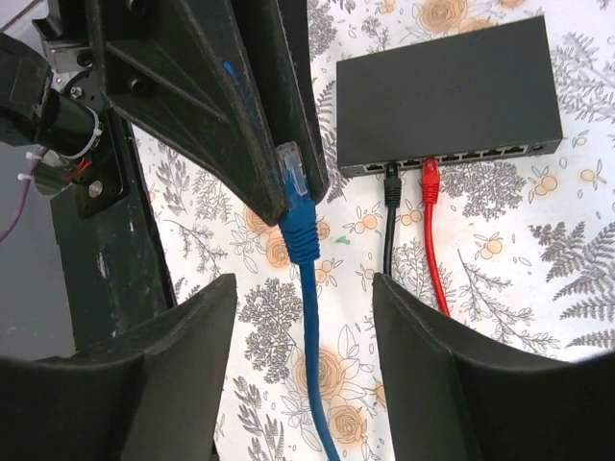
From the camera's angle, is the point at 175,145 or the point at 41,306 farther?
the point at 41,306

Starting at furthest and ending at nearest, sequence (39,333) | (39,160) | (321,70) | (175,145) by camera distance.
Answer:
(39,160), (39,333), (321,70), (175,145)

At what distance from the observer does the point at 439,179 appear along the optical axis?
0.283 metres

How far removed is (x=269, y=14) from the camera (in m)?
0.116

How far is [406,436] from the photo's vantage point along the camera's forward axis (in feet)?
0.323

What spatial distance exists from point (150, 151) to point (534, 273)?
38.5cm

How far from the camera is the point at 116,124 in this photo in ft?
1.437

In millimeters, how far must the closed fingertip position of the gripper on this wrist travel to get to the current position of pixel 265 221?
32

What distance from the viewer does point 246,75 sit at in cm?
11.1

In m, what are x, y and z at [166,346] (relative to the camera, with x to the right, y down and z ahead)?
(-0.030, 0.023, 0.079)

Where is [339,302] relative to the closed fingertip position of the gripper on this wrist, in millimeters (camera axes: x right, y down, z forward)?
(27, 35, 155)

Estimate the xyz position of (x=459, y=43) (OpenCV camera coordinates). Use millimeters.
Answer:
(118, -148, 290)

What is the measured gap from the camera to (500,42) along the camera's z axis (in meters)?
0.279

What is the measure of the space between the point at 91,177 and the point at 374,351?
366 mm

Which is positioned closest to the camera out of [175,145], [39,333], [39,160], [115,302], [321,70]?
[175,145]

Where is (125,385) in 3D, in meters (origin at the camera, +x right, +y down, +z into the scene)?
(-0.029, 0.024, 0.060)

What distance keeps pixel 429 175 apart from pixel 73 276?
38.5 centimetres

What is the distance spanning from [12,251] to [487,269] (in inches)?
20.96

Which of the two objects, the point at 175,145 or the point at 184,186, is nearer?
the point at 175,145

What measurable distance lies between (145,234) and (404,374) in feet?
1.159

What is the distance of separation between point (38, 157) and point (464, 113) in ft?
1.651

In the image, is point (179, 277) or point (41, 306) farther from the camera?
point (41, 306)

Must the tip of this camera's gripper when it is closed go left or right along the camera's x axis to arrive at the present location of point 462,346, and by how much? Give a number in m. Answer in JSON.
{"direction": "right", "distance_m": 0.034}

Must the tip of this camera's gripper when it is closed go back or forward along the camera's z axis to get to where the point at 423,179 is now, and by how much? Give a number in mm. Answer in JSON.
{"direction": "forward", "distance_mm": 138}

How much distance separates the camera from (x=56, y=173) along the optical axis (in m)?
0.464

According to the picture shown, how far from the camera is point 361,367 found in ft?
0.940

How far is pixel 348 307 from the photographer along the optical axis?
30.0cm
